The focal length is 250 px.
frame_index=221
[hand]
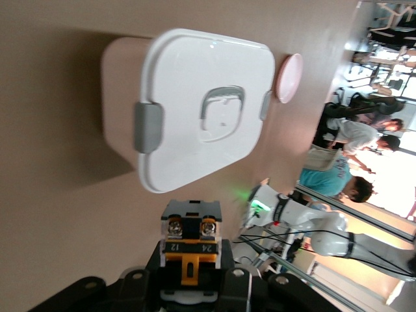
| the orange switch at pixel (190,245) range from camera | 11.8 centimetres |
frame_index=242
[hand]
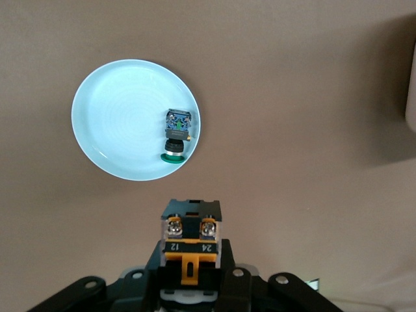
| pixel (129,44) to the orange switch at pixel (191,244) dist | 31.7 centimetres |
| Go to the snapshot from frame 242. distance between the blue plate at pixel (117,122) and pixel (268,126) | 24.2 centimetres |
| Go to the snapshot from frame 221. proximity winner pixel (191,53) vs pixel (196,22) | Pixel (191,53) |
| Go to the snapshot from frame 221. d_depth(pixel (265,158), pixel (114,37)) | 67.1 centimetres |
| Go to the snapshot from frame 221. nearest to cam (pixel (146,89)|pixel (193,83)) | Pixel (146,89) |
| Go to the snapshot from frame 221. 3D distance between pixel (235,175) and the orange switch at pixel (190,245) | 78.8 centimetres |
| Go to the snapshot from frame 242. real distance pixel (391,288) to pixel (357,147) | 44.3 centimetres |
